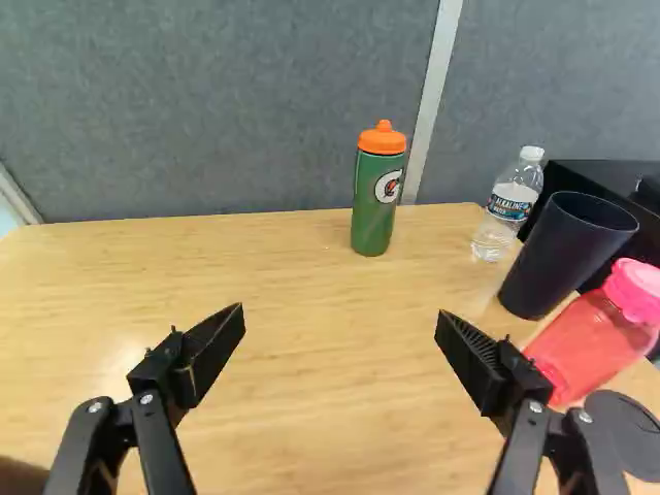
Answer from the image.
Operator: Teleop here, how wide is the green cylindrical bottle @ (369, 211) so I can set the jaws? Answer in mm.
Robot: 73 mm or so.
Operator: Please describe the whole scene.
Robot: A light wooden table stands against a grey partition, and two black gripper fingers reach in from the bottom of the view. A green bottle with an orange lid stands near the back of the table. To the right are a clear plastic water bottle, a dark cup, a reddish-pink container with a pink lid, a black disc and some black items at the edge.
Operator: which is nearer, the tan wooden table @ (309, 340) or the green cylindrical bottle @ (369, 211)
Robot: That's the tan wooden table.
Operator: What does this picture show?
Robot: The picture shows a black two-fingered gripper over a light wooden table holding several bottles and containers, with a grey partition behind it.
